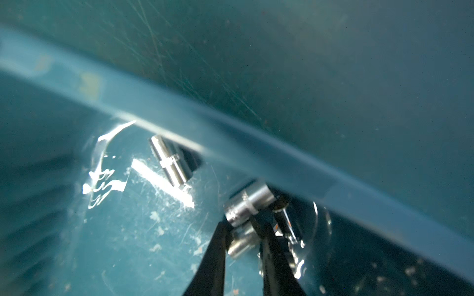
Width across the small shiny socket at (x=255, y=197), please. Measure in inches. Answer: 0.5 inches
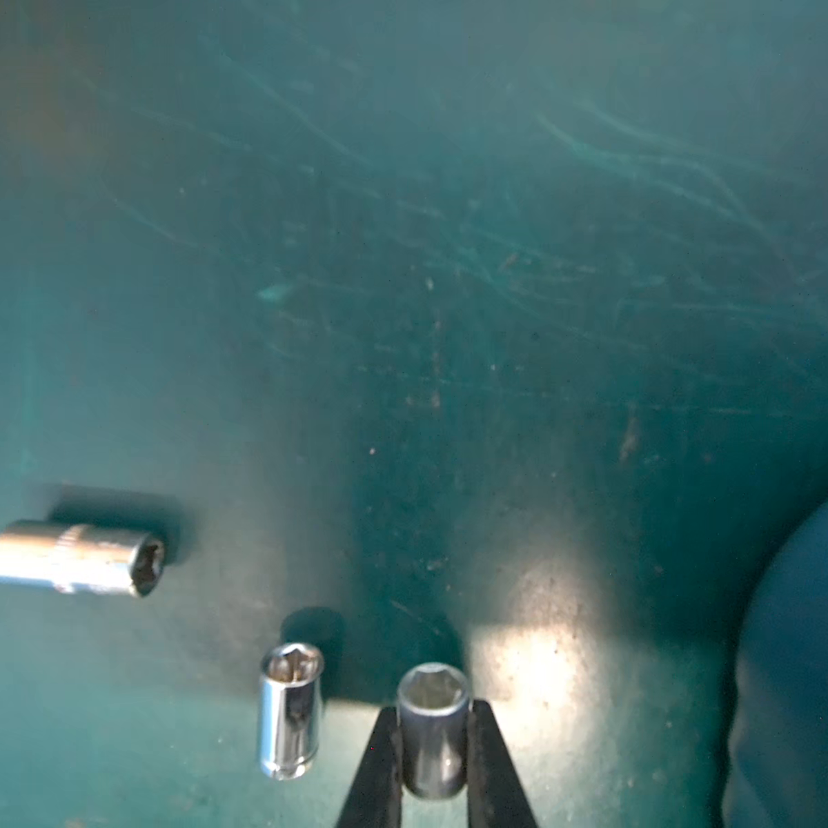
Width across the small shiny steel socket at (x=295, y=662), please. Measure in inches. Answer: 0.5 inches
